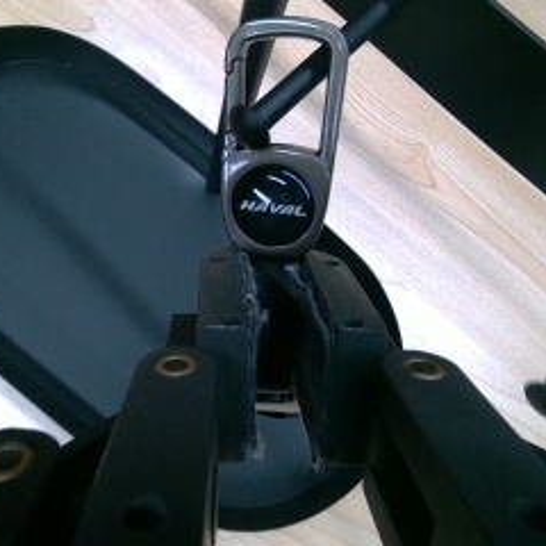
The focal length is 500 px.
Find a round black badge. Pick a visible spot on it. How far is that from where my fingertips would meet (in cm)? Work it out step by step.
Where the fingertips would meet: pixel (268, 301), depth ≈ 11.2 cm
Round black badge: pixel (271, 192), depth ≈ 9.7 cm
Ahead = object depth - fingertip depth = 9.7 - 11.2 = -1.5 cm
Right of the fingertips ≈ 0.0 cm
Down from the fingertips ≈ -2.2 cm
Straight-line distance = √(ahead² + right² + down²) = √((-1.5)² + 0.0² + (-2.2)²) = 2.7 cm
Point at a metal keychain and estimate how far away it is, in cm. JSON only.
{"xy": [274, 230], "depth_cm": 10.2}
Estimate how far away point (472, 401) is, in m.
0.066
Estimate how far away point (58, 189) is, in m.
0.265
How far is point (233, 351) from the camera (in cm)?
7.9
